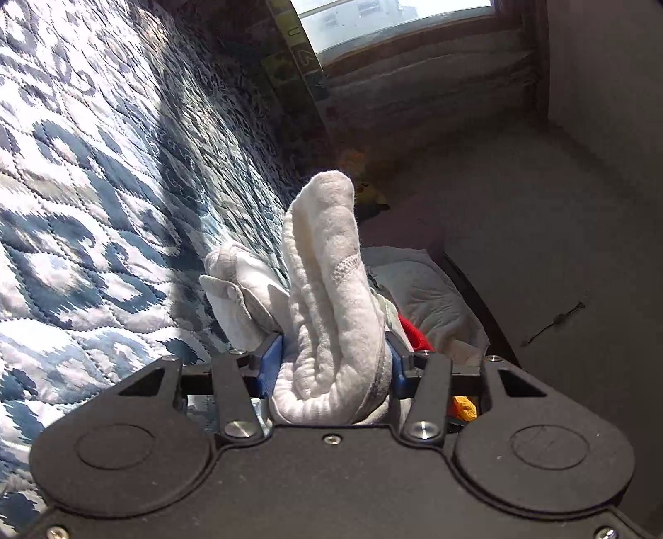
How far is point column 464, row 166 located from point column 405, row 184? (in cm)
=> 40
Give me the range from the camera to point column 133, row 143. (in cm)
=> 27
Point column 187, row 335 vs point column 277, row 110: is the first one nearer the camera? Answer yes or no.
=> yes
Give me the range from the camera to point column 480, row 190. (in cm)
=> 158
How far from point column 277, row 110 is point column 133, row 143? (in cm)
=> 131
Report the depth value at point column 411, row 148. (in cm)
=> 177
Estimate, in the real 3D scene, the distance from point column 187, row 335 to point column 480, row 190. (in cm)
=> 172
